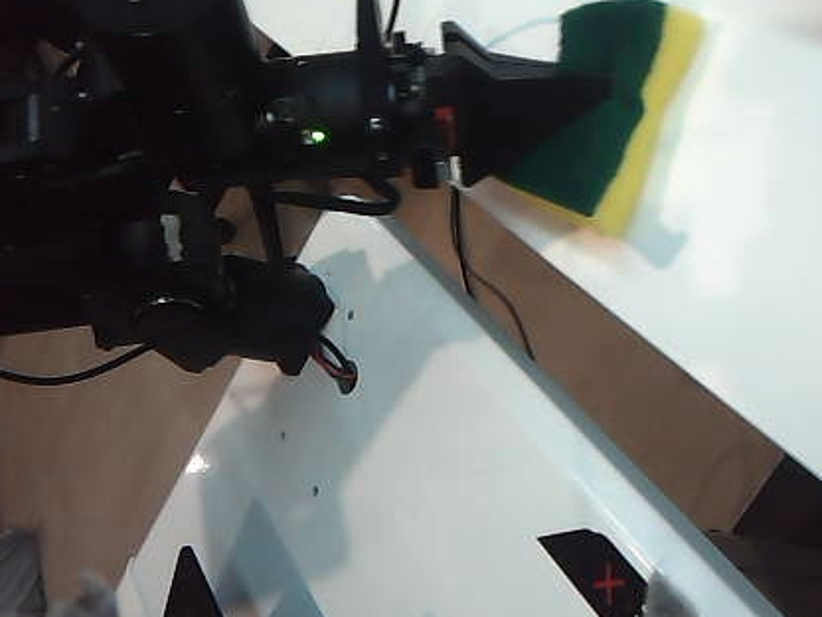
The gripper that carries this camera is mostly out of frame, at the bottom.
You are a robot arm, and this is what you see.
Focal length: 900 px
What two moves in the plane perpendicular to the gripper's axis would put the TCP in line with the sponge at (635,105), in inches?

3.1 in to the right, 3.2 in down

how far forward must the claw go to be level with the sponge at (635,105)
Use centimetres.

32.3 cm

